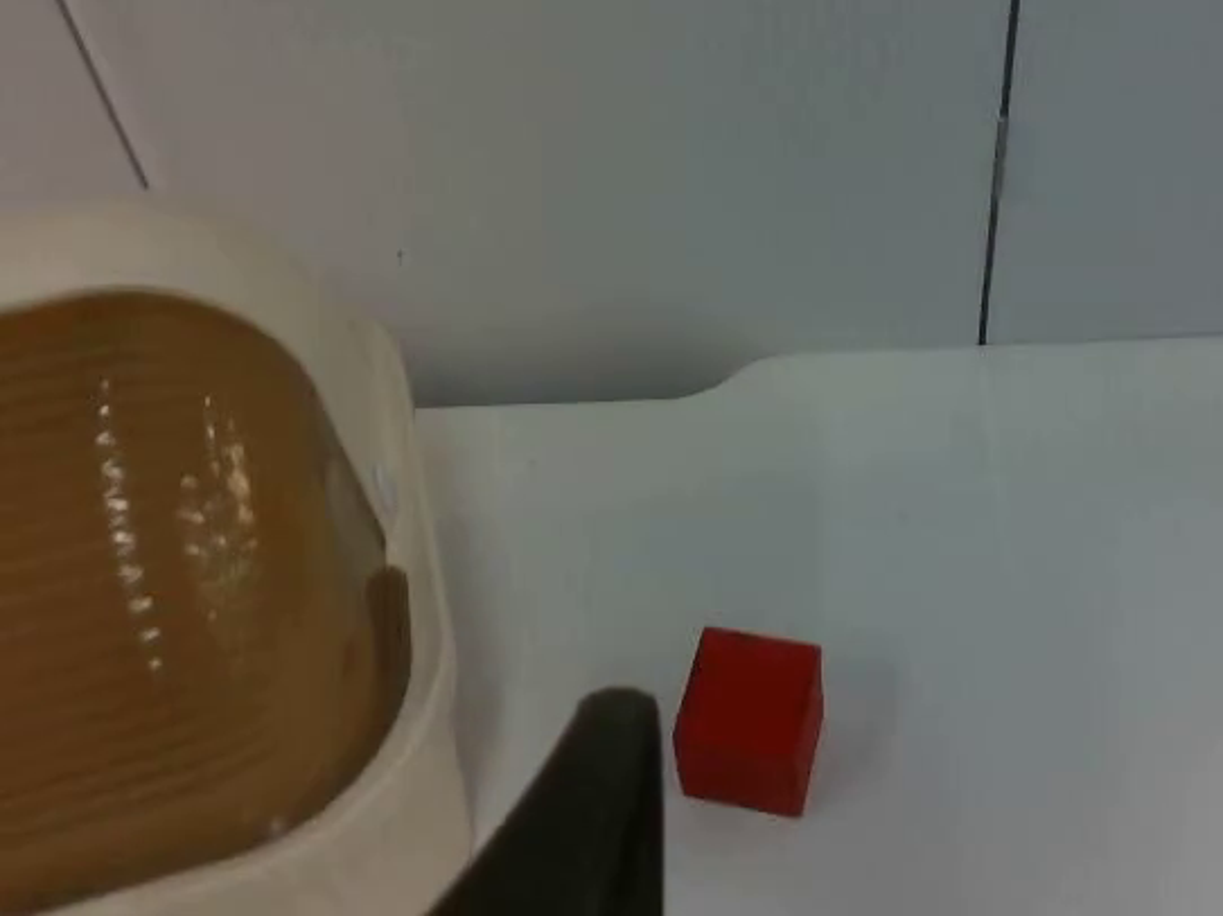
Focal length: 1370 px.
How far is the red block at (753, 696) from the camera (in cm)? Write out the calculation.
True span ~ 6.7 cm
Endpoints: (732, 802), (766, 636)
Span in the image = sqrt((766 - 732)**2 + (802 - 636)**2) = 169 px
Depth = focal length * true span / span in the image = 1370 * 6.7 / 169 = 54.3 cm
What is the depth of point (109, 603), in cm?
40.4
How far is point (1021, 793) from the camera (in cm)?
55.0
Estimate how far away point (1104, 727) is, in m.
0.568
